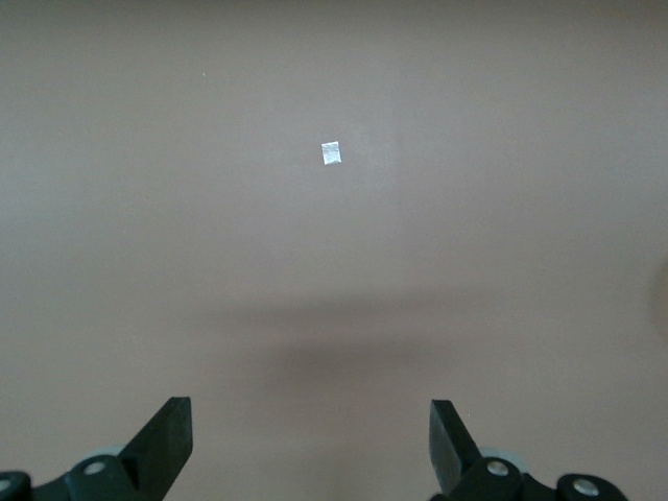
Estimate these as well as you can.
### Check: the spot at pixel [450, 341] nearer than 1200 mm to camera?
yes

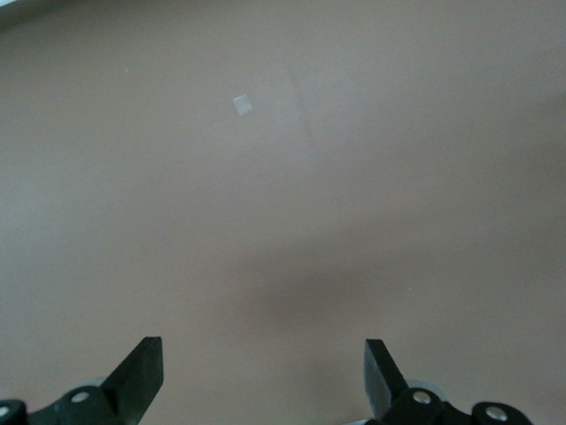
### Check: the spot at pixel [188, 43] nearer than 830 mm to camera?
yes

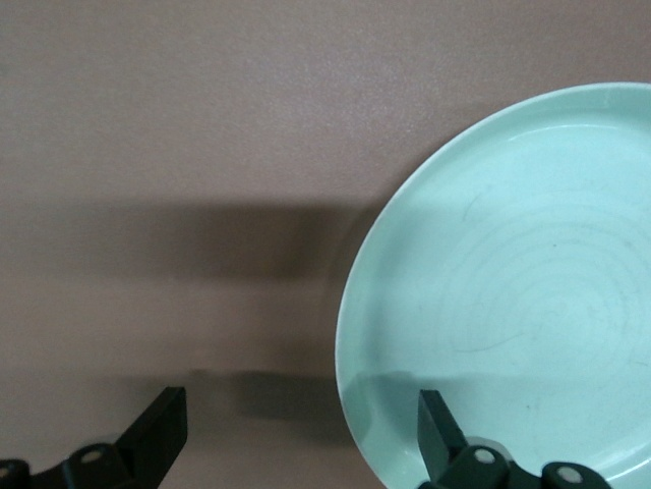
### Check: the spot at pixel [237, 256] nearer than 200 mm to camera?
yes

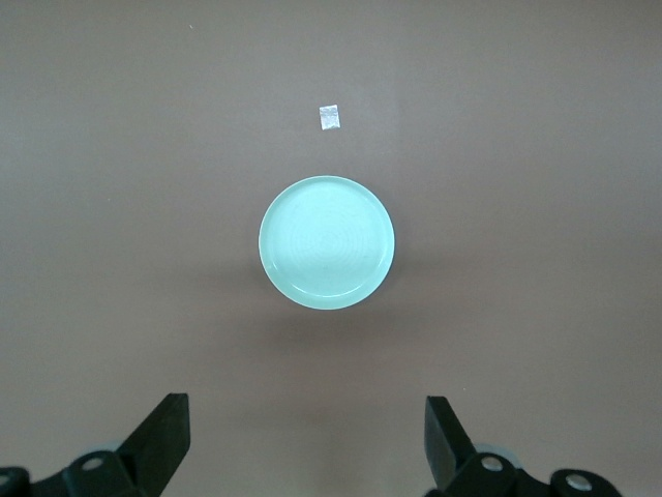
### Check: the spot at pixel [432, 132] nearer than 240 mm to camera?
no

